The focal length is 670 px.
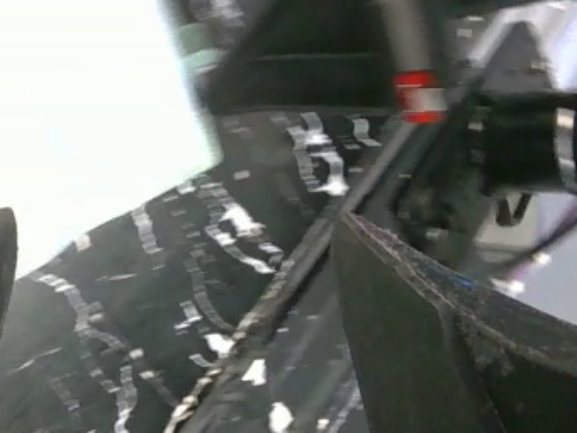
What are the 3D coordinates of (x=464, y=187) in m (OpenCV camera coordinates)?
(0.107, -0.019, 0.435)

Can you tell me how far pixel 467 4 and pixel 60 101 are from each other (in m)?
0.146

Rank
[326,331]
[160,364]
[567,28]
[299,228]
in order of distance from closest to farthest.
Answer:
[160,364], [299,228], [326,331], [567,28]

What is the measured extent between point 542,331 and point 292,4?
0.549 ft

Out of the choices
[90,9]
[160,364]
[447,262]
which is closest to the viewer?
[90,9]

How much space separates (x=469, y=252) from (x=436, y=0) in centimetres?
27.3

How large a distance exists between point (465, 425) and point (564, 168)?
341 millimetres

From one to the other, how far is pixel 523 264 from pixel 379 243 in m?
0.404

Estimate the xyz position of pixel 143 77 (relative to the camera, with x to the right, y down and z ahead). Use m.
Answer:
(-0.060, -0.058, 0.268)

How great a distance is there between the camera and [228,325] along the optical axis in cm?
30.9

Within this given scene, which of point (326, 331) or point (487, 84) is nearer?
point (326, 331)

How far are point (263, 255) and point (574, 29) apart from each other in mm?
364

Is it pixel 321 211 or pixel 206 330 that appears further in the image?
pixel 321 211

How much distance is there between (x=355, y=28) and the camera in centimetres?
22.9

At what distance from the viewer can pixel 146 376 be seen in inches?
10.96

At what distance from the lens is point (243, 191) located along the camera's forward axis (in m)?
0.311

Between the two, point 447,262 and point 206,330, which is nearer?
point 206,330

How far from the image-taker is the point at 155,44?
0.889ft

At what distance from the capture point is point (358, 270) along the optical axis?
5.07 inches

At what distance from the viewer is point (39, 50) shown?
234 mm

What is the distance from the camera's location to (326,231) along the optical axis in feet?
1.162

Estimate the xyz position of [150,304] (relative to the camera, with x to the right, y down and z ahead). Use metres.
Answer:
(-0.058, 0.037, 0.277)

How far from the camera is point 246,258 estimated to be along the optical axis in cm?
31.5
